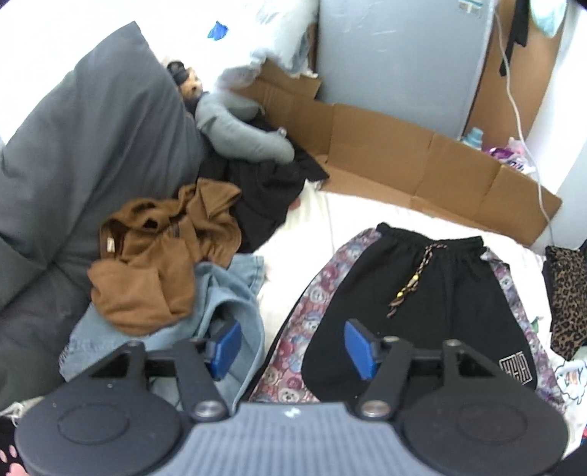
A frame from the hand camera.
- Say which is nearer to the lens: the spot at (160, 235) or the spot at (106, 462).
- The spot at (106, 462)
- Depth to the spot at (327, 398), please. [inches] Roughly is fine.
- 16 inches
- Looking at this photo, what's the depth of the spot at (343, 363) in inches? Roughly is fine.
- 18 inches
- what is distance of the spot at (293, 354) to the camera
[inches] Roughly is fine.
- 18 inches
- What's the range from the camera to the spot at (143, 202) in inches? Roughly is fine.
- 19 inches
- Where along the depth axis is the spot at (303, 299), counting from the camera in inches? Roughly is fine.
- 21 inches
